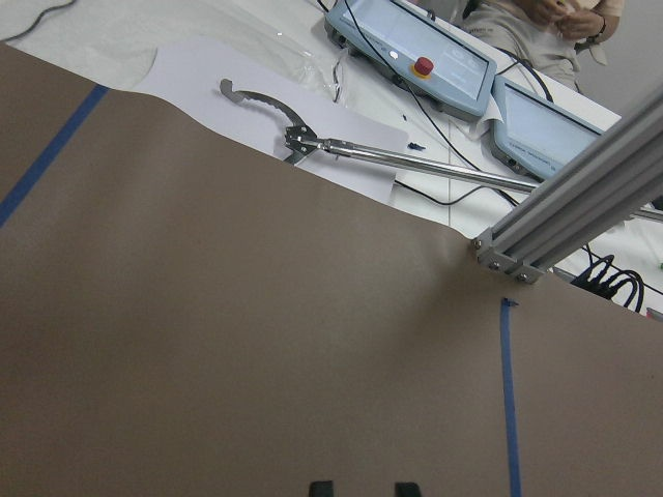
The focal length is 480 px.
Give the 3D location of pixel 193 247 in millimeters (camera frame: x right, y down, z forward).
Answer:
(-102, -2, 355)

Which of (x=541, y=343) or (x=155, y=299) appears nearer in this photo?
(x=155, y=299)

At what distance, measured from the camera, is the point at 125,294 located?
12.45 inches

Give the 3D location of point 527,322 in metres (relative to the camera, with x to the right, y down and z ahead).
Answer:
(0.184, 0.067, 0.453)

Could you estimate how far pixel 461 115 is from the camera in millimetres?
795

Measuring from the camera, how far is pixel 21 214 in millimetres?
316

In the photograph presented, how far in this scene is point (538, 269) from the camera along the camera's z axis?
1.503 ft

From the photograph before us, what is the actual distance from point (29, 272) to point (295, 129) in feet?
1.218

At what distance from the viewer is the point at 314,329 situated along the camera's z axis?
35.9 centimetres

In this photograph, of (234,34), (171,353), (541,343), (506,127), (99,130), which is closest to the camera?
(171,353)

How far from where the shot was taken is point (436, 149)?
734 mm

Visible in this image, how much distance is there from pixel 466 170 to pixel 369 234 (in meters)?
0.295

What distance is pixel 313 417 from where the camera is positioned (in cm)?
32.2

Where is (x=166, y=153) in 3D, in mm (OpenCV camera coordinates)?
(-134, -79, 391)

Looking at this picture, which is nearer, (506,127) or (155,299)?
(155,299)

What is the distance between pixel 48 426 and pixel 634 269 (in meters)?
0.792

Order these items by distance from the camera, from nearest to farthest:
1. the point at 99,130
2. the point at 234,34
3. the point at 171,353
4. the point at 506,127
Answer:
the point at 171,353, the point at 99,130, the point at 234,34, the point at 506,127

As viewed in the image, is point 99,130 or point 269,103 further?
point 269,103

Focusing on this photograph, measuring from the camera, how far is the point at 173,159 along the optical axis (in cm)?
39.0

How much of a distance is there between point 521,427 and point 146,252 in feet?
1.044

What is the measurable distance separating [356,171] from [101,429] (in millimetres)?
436

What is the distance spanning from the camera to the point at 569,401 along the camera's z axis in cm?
42.0

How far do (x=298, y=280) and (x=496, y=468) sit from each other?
0.204 meters
